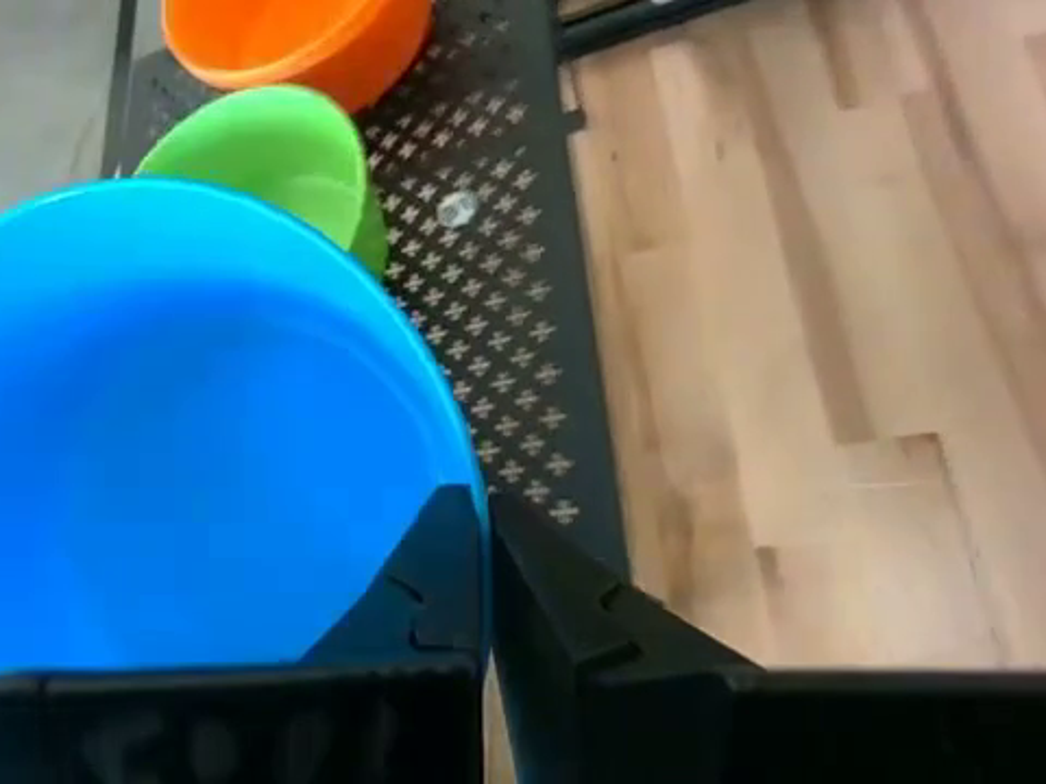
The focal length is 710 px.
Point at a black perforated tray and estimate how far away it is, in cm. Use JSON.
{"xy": [465, 129], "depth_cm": 28.9}
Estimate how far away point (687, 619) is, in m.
0.342
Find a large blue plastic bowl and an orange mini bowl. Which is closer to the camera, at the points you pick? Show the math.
Large blue plastic bowl: at (144, 447), depth ≈ 15.1 cm
Orange mini bowl: at (327, 44), depth ≈ 26.8 cm
Depths: 15.1 < 26.8
Closer to the camera: large blue plastic bowl
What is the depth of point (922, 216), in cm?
35.3
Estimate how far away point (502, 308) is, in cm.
25.8
